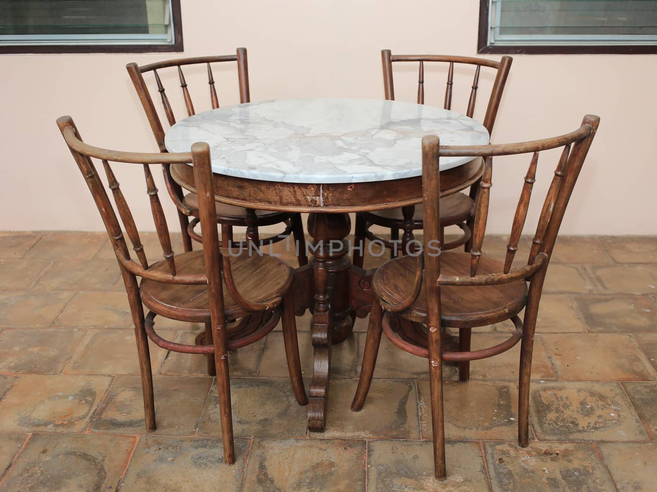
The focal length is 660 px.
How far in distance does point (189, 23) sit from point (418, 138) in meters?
1.58

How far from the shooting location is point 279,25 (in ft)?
9.89

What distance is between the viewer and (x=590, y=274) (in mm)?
2932

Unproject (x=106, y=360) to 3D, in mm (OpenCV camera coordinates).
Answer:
(-786, 405, 2359)

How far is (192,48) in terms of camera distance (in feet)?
10.1

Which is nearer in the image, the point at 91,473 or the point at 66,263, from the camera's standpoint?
the point at 91,473

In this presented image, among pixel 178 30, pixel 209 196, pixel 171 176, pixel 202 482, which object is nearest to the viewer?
pixel 209 196

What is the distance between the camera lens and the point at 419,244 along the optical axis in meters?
2.23

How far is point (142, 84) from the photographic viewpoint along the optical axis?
2358mm

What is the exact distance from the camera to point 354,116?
7.31ft

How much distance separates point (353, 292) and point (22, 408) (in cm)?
113

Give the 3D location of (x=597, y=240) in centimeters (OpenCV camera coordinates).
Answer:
(133, -3, 329)

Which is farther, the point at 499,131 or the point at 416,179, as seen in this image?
the point at 499,131

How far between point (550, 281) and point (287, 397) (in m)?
1.36

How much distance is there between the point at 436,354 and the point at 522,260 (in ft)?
4.97

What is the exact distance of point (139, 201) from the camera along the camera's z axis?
11.1ft

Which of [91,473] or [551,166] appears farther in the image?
[551,166]

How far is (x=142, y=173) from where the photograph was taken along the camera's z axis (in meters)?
3.27

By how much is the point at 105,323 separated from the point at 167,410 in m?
0.66

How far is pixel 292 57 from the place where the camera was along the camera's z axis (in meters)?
3.07

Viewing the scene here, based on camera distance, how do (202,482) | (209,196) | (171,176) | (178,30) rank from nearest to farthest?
(209,196)
(202,482)
(171,176)
(178,30)

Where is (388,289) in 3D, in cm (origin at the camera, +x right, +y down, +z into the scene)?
(16, 12, 182)

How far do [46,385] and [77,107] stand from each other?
152 cm
